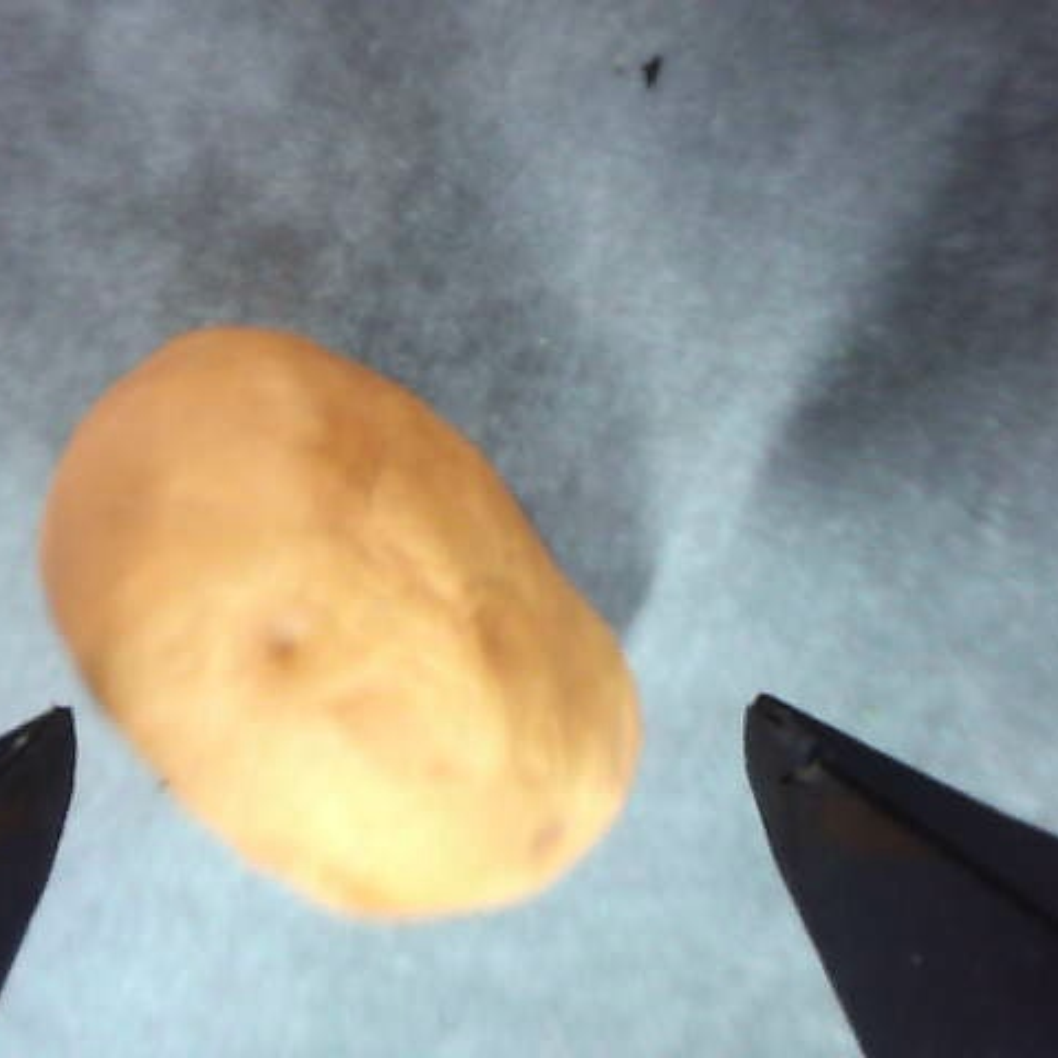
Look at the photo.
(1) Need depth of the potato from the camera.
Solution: 11.3 cm.
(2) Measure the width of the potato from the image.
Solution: 5.7 cm.
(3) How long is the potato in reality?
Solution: 8.7 cm.
